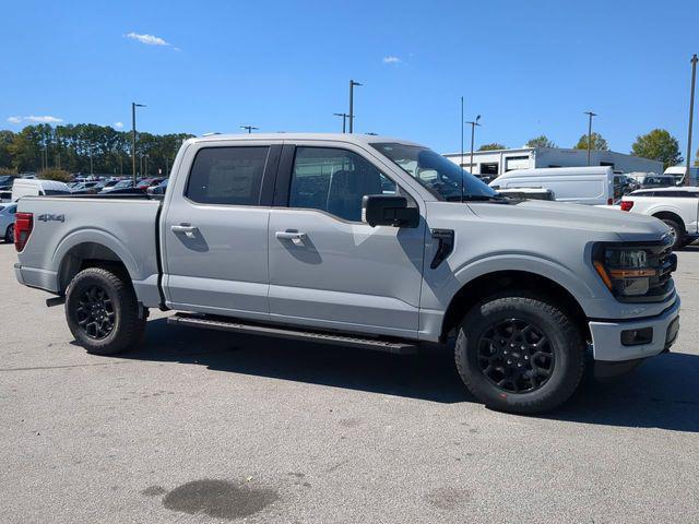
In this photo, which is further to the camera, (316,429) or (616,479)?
(316,429)

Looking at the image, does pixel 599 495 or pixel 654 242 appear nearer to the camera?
pixel 599 495

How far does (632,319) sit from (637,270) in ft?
1.08

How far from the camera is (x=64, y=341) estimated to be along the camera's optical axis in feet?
22.0

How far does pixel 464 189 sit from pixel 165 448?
2.94 m

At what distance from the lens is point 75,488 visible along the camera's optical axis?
3436 mm

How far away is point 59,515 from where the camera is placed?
10.3 feet

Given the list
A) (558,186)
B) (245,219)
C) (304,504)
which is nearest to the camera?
(304,504)

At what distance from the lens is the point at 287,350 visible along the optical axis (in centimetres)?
630

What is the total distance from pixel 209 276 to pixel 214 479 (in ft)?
7.18

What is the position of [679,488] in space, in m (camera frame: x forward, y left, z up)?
(3.38, -1.79, -1.23)

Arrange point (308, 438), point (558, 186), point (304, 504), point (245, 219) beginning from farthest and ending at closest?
point (558, 186)
point (245, 219)
point (308, 438)
point (304, 504)

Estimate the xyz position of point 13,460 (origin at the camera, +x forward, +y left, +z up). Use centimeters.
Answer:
(380, 204, -121)

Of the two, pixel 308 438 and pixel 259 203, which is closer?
pixel 308 438

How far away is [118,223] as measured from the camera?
5766mm

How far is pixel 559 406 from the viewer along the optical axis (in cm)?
446

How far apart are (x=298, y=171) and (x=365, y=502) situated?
2794 millimetres

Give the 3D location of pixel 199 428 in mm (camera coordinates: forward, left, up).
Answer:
(4254, 1023, -1134)

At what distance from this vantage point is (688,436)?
4.11 metres

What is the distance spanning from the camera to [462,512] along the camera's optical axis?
10.4ft

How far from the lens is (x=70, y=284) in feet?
20.1

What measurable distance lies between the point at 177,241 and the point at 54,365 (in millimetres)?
1699

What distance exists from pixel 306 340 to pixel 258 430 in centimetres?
95
